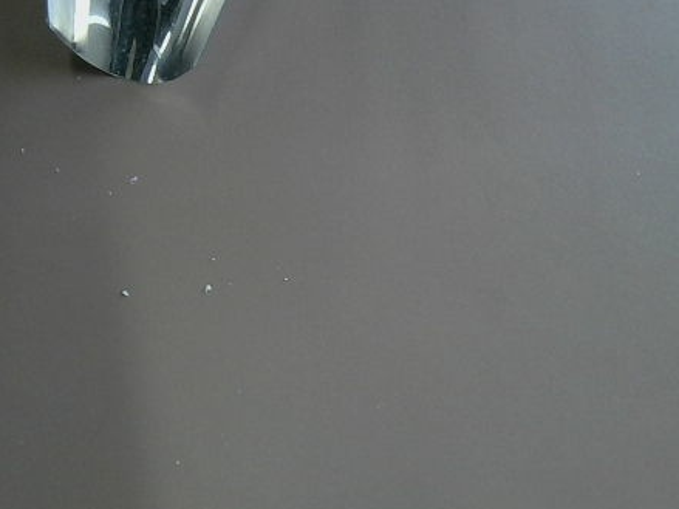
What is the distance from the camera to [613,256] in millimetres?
356

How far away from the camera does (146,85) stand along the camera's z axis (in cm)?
33.0

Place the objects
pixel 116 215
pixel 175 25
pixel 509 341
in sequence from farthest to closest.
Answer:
pixel 509 341
pixel 116 215
pixel 175 25

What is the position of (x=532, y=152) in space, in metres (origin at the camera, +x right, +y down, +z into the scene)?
(0.094, -0.050, 0.347)

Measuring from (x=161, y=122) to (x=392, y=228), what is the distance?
121 mm

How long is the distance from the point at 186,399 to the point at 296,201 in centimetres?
11.0

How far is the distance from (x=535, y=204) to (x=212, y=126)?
0.528 ft

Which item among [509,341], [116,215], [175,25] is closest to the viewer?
[175,25]

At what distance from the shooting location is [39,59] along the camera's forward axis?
0.325 m

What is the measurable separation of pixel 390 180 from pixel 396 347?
0.269 feet

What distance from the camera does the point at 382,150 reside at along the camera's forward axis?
1.121ft

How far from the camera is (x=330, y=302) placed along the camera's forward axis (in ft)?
1.146

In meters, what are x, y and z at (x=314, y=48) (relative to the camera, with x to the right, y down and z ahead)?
(-0.012, -0.097, 0.333)

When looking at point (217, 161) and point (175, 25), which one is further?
point (217, 161)

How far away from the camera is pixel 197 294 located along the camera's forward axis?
34.4cm

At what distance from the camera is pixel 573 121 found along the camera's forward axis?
0.347 m

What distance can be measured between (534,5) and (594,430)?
0.212 meters

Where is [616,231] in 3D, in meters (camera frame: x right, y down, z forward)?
(0.136, -0.012, 0.355)

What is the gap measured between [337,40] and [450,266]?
0.122 meters

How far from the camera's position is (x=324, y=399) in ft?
1.165

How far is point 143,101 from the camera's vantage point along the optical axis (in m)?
0.331

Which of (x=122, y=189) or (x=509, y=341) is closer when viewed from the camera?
(x=122, y=189)
